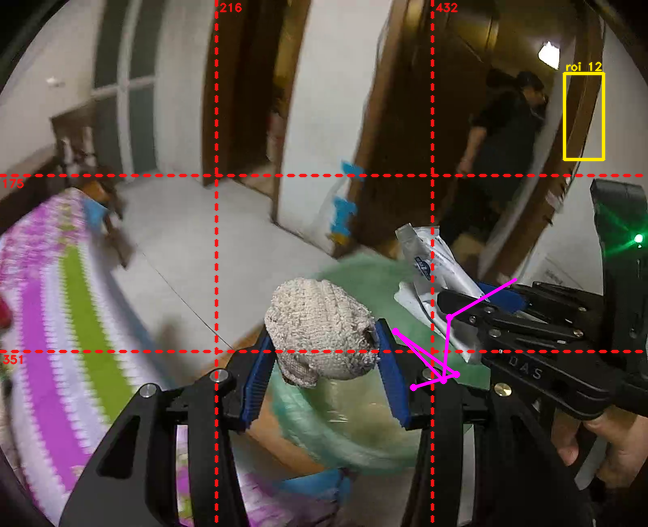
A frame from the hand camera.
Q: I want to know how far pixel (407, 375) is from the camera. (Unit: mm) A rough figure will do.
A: 76
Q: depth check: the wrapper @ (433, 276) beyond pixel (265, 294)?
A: no
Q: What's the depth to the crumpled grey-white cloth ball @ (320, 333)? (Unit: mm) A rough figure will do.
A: 92
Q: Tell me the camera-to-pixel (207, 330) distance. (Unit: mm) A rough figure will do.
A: 942
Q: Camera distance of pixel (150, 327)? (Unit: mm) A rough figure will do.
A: 864
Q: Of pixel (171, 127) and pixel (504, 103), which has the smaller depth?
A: pixel (504, 103)
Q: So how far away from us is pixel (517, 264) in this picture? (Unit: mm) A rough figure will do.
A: 877
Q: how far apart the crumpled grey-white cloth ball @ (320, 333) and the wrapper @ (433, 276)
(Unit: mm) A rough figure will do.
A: 101
